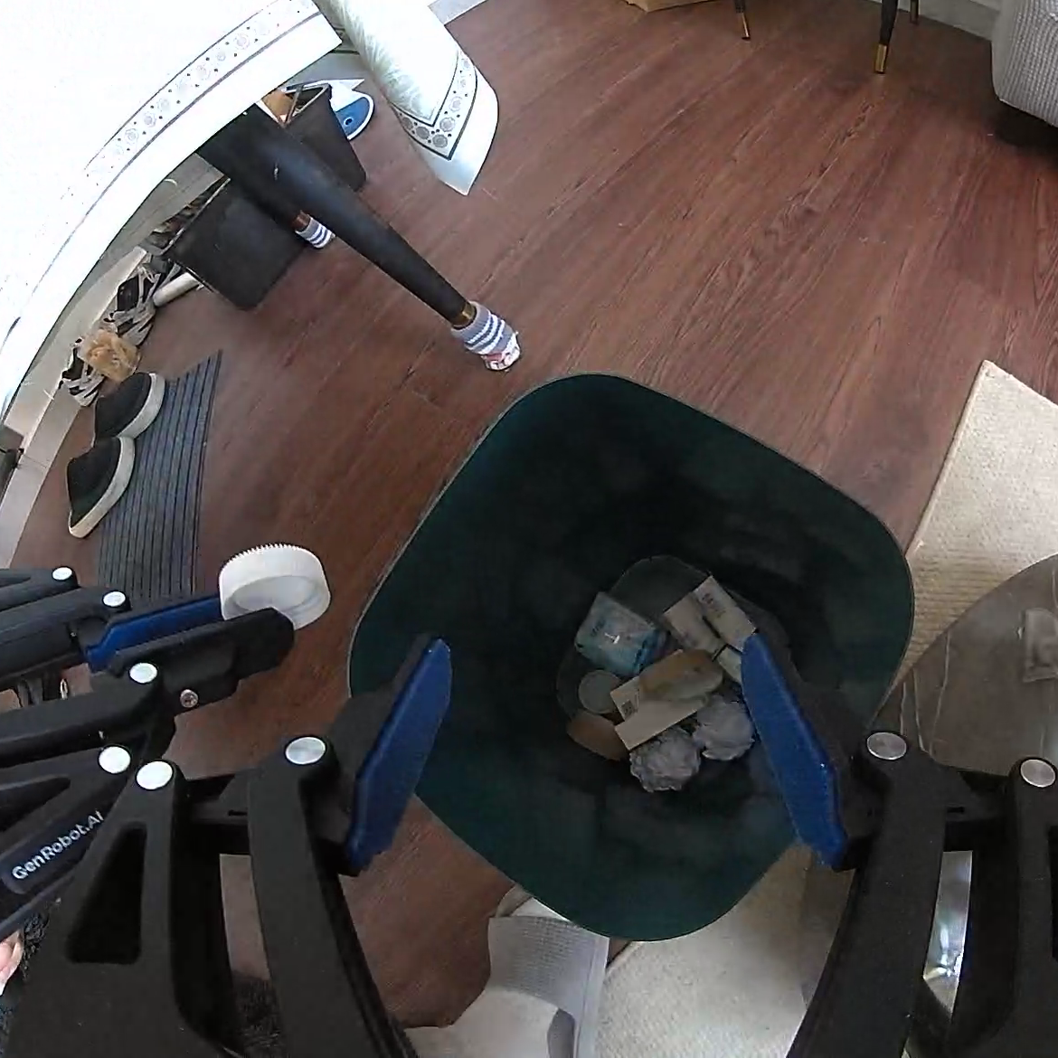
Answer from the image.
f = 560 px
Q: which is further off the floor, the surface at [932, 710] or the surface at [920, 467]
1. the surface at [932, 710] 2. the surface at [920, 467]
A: 1
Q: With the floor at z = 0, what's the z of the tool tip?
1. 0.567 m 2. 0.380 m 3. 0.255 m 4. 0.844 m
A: 2
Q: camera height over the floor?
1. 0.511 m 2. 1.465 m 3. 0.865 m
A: 1
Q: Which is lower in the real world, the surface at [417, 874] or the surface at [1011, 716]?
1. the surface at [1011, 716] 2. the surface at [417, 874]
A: 2
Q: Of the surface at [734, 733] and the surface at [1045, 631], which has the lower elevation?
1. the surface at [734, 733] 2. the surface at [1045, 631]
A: 1
